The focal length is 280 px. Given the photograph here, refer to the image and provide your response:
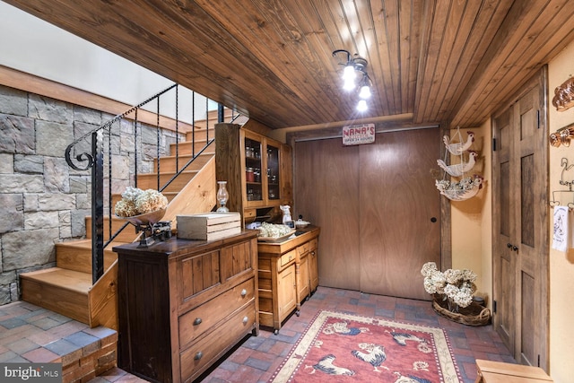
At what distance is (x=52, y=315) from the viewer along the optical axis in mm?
2158

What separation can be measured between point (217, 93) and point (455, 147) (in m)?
2.59

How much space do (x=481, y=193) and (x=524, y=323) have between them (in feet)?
4.69

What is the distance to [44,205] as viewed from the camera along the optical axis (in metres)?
2.57

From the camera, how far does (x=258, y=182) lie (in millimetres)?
3266

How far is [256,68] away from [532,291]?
2.54 m

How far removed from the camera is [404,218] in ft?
11.7

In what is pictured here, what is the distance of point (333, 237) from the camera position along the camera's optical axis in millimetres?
3902

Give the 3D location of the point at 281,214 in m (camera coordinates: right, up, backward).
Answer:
(-0.08, -0.32, -3.81)

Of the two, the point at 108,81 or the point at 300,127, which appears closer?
the point at 108,81

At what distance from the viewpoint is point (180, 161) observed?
3.28 metres

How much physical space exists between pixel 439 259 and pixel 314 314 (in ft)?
5.57

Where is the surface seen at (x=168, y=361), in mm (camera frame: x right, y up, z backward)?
(-743, -1060, -1744)

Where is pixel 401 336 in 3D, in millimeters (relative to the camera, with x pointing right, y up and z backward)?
(1059, -1346, -2584)

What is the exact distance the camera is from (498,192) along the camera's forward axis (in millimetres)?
2643

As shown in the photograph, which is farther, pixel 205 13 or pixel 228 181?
pixel 228 181

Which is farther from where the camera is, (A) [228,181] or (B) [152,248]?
(A) [228,181]

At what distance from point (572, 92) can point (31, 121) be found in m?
3.84

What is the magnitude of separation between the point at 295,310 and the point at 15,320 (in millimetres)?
2387

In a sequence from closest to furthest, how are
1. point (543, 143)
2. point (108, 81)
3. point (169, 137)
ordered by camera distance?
point (543, 143) < point (108, 81) < point (169, 137)

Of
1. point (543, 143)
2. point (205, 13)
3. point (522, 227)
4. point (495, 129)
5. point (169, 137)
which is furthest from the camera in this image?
point (169, 137)

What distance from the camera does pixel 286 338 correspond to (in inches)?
101

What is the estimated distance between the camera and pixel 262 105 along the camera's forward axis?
9.75 ft
